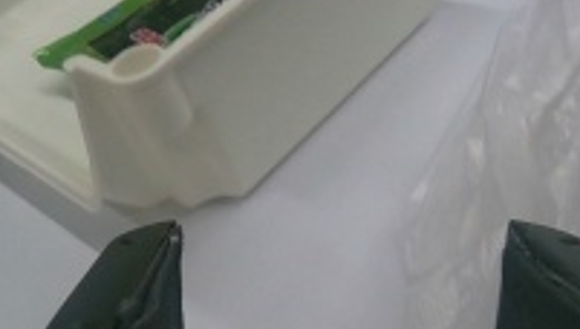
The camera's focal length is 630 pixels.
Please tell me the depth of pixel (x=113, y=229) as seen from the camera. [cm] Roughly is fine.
26 cm
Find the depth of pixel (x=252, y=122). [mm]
236 mm
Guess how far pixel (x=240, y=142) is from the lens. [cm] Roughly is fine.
24 cm
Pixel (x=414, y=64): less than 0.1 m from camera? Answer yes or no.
no
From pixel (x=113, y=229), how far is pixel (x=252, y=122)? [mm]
79 mm
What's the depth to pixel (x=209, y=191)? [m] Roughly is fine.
0.25 m
